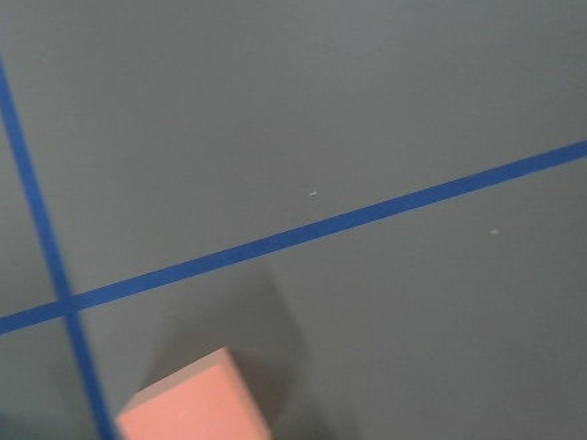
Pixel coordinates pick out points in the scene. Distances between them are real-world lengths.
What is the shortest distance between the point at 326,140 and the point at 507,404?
200mm

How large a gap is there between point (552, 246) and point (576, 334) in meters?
0.06

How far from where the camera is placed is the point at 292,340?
389 mm

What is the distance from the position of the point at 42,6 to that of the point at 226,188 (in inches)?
6.57

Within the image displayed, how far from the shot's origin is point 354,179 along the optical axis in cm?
39.7

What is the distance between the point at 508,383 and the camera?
398 mm

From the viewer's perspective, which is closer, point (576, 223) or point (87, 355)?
point (87, 355)

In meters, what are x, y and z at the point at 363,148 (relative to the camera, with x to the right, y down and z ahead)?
(0.044, -0.045, 0.398)

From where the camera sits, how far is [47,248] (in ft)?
1.25

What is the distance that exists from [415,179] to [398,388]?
0.432ft

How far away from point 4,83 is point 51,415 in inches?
8.34

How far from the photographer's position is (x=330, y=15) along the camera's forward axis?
0.40m

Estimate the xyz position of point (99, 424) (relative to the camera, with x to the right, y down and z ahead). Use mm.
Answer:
(-121, 128, 378)

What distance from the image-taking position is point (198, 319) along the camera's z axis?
38.5 cm

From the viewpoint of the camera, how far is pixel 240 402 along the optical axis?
33.0 cm

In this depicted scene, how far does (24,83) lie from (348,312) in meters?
0.25

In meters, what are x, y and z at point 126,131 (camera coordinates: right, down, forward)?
(-0.106, -0.056, 0.387)

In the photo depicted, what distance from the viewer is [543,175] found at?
0.41m

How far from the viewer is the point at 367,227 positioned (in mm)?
396
